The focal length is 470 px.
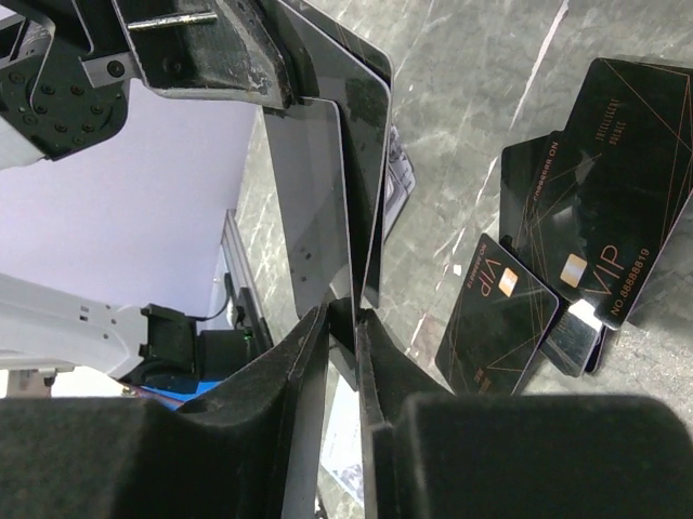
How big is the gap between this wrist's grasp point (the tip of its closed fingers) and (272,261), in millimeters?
421

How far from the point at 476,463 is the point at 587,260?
162mm

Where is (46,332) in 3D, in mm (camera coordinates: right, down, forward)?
(-273, 66, 431)

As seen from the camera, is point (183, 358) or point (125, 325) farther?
point (183, 358)

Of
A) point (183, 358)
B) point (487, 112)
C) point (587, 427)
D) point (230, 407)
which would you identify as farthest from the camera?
point (183, 358)

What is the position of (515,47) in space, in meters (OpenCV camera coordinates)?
(0.080, -0.101, 0.219)

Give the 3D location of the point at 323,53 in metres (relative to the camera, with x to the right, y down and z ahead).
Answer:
(-0.006, -0.050, 0.114)

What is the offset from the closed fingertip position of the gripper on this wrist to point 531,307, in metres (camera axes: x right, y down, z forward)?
(0.078, 0.002, 0.042)

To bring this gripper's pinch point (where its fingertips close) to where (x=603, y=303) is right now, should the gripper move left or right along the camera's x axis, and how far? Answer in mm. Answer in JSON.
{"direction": "right", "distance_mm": 93}

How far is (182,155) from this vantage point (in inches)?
28.25

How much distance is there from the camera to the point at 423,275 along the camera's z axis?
10.91 inches

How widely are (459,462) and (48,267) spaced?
2.822 ft

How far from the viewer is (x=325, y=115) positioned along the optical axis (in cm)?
11.9

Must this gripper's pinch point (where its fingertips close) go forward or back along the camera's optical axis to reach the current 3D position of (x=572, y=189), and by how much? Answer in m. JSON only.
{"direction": "forward", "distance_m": 0.028}

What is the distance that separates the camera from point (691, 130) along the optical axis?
139 mm

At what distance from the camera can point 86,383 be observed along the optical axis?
1035 millimetres

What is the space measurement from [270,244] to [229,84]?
1.409 feet

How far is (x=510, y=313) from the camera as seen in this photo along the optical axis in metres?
0.203

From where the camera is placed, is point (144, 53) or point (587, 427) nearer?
point (587, 427)

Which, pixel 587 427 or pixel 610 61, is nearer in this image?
pixel 587 427

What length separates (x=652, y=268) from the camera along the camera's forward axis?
0.149 meters

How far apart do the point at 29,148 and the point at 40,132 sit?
1.5 centimetres

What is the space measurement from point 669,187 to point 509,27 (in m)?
0.121

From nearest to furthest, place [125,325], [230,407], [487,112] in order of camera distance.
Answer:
[230,407] → [487,112] → [125,325]

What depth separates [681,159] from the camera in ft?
0.465

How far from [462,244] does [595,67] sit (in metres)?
0.104

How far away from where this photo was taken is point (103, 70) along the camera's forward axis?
176 millimetres
